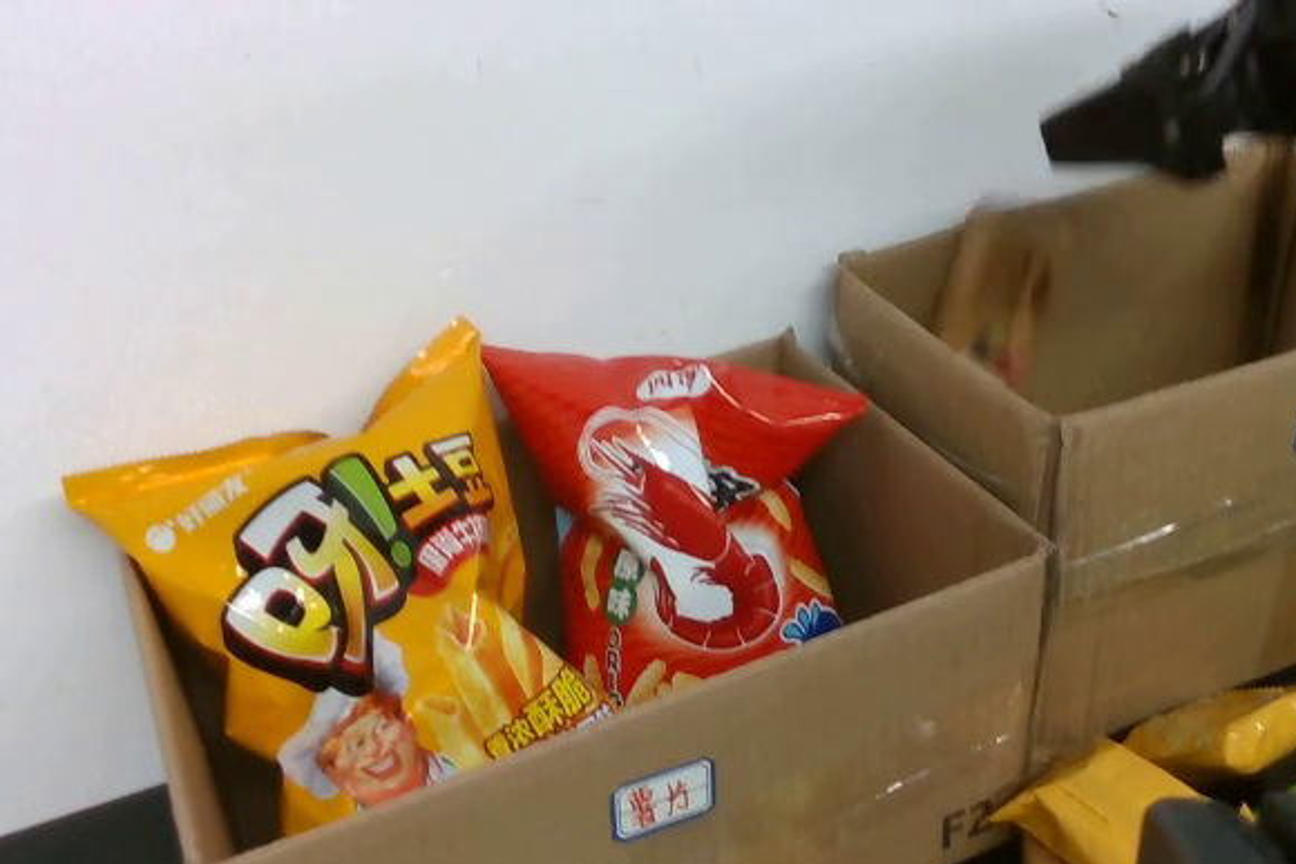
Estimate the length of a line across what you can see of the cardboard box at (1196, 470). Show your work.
Real size ≈ 25.9 cm
Opposite edges: (1103, 189), (1264, 672)
Apparent size = √((1264 - 1103)² + (672 - 189)²) = 509 px
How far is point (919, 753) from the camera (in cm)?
52.5
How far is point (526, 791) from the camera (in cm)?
42.6
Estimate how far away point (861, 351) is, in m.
0.653
